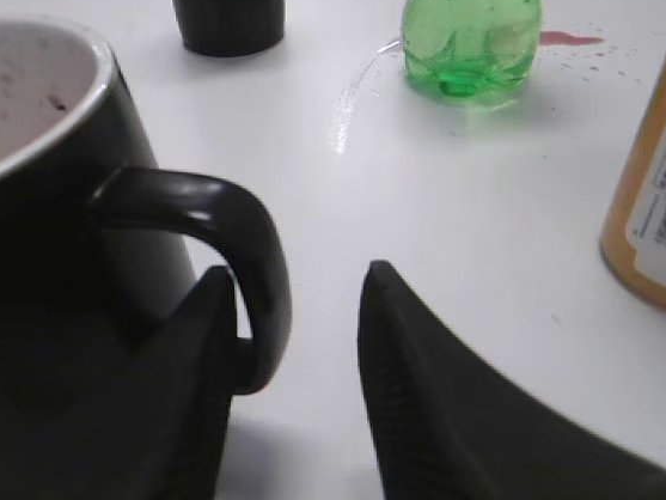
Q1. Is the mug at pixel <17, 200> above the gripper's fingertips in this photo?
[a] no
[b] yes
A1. [b] yes

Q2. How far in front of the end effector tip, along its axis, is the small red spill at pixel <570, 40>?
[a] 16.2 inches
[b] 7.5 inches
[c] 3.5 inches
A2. [b] 7.5 inches

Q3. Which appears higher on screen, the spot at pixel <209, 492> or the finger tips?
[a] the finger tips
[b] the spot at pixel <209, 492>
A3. [a] the finger tips

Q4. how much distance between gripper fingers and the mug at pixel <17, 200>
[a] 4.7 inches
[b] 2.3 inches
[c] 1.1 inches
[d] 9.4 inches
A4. [b] 2.3 inches

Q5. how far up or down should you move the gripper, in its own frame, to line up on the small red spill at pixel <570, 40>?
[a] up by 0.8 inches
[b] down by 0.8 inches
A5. [a] up by 0.8 inches

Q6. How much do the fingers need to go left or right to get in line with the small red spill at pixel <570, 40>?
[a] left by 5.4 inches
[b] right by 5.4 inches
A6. [b] right by 5.4 inches

